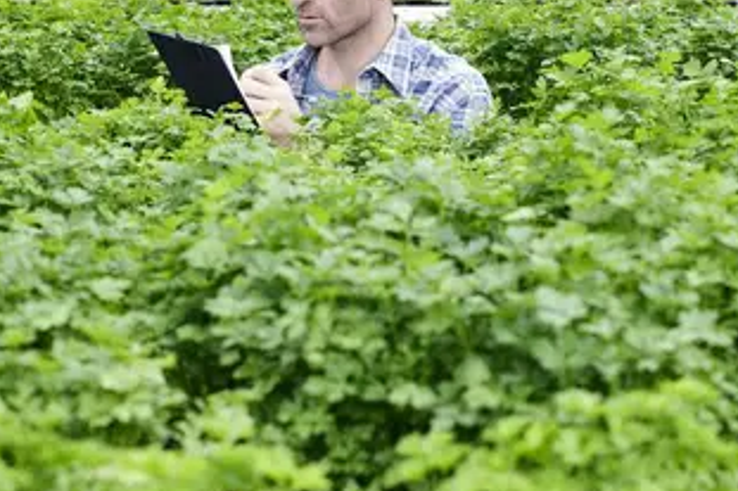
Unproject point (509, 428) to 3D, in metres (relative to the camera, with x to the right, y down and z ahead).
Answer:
(0.18, 0.23, 2.24)

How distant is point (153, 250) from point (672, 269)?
93cm

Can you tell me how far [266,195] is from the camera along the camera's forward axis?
3012mm

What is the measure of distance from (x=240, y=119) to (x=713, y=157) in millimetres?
1221

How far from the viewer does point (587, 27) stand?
20.2 feet

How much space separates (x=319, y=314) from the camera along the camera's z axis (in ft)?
8.38

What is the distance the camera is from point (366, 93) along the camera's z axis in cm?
518

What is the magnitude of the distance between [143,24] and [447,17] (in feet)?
4.65

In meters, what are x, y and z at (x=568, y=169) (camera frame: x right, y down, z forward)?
(0.38, -0.15, 3.32)

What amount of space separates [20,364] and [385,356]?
527 mm

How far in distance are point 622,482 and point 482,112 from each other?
2625 mm

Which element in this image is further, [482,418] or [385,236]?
[385,236]

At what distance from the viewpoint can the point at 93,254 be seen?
3.01 meters

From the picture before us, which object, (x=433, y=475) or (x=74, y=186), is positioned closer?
(x=433, y=475)

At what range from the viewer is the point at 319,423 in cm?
255

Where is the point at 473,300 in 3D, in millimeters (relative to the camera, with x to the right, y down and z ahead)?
(152, 80, 2537)

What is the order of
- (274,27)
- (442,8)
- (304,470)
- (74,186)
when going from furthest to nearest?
(442,8) → (274,27) → (74,186) → (304,470)

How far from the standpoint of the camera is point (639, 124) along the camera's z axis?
4.13 meters

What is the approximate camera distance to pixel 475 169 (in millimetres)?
3846

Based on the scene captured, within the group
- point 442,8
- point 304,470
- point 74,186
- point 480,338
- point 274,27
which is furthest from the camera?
point 442,8

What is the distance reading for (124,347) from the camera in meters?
2.56

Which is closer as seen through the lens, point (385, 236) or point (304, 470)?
point (304, 470)

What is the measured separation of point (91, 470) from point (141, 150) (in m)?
2.37
